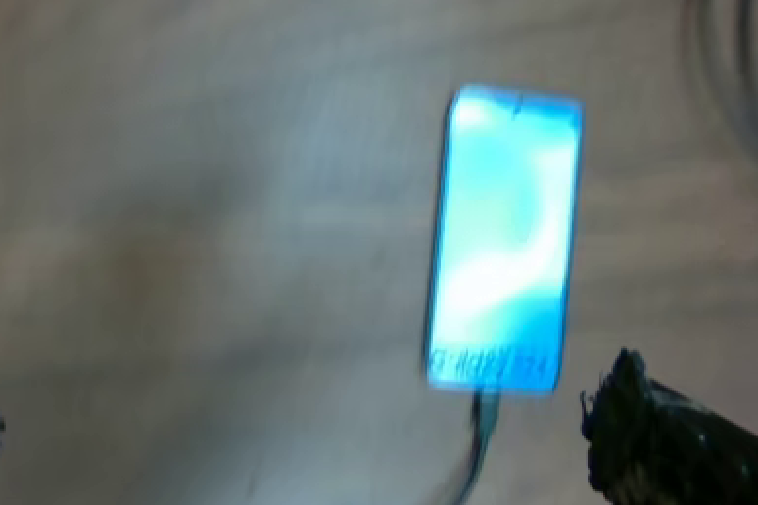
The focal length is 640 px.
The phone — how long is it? 163 millimetres.
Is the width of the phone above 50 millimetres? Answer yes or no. Yes.
